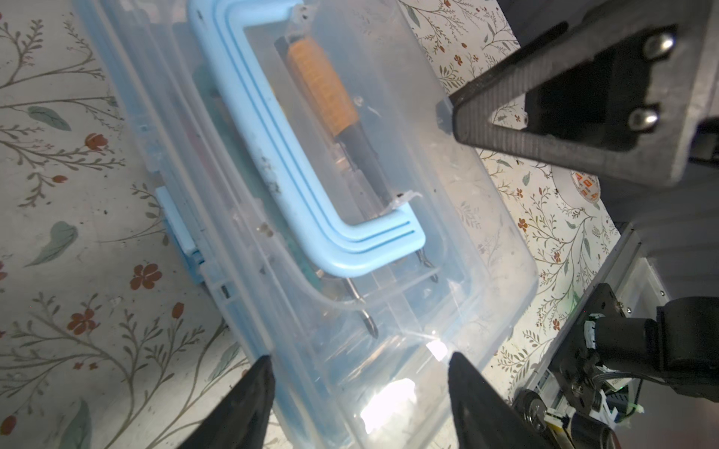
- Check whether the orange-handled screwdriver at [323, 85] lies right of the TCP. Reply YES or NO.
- NO
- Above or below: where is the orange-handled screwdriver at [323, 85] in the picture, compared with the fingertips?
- above
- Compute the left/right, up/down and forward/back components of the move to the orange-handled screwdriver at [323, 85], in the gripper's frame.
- left by 0.016m; up by 0.089m; forward by 0.073m
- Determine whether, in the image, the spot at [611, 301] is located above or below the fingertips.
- above
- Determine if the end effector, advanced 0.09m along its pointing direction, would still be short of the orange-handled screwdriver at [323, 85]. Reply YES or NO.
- NO
